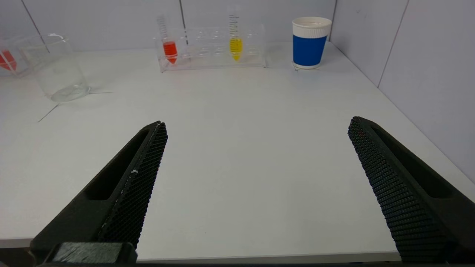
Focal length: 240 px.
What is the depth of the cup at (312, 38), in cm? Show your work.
Physical size ≈ 10.9 cm
Edge pixels: (312, 16), (312, 68)
Apparent size = 68 − 16 = 52 px
Depth = focal length × physical size ÷ apparent size = 240 × 10.9 ÷ 52 = 50.3 cm
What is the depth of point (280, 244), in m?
0.218
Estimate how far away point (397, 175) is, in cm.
8.4
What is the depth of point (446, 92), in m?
0.297
